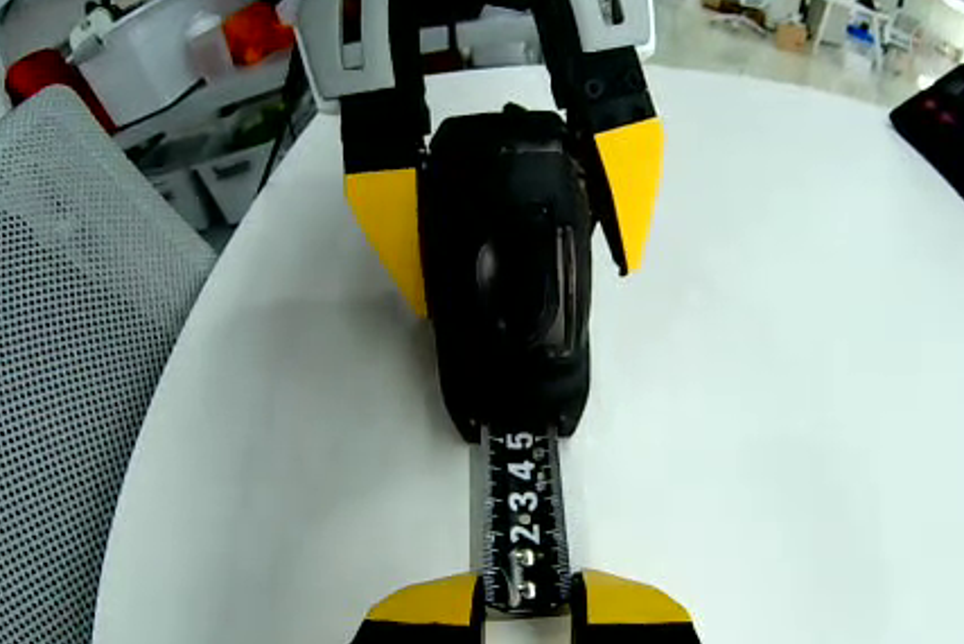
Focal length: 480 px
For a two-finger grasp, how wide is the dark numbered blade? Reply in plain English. The breadth of the dark numbered blade is about 0.8 in.
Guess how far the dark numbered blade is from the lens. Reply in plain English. The distance between the camera and the dark numbered blade comes out to 4.7 in.
